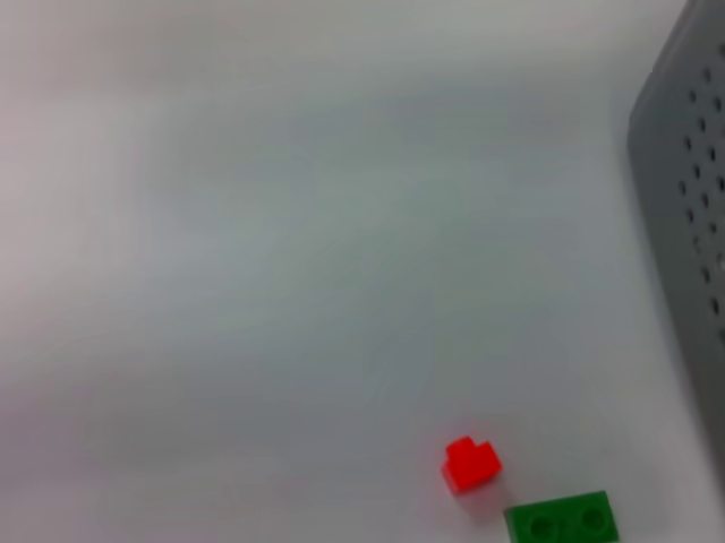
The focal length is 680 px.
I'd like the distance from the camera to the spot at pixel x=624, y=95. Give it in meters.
0.29 meters
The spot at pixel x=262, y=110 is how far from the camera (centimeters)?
28 centimeters
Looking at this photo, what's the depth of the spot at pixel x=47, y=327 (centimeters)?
25 centimeters
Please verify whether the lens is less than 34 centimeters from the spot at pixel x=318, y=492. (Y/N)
Y
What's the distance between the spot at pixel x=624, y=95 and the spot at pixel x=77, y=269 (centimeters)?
23 centimeters
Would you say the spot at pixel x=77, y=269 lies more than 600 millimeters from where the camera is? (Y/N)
N
